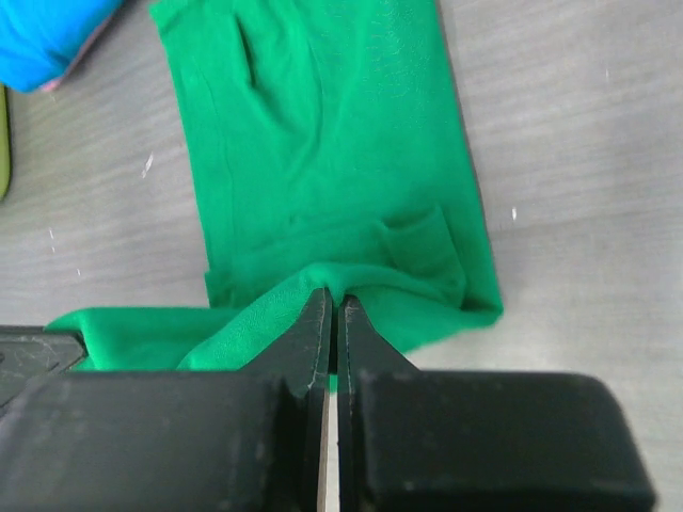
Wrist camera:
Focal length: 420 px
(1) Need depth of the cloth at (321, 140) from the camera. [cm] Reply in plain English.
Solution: The cloth at (321, 140) lies at roughly 27.2 centimeters from the camera.
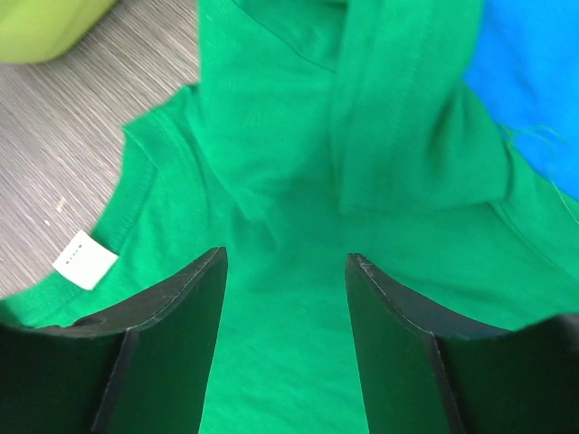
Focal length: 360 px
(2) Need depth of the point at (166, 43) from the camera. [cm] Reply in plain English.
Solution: The point at (166, 43) lies at roughly 23.9 centimeters from the camera.
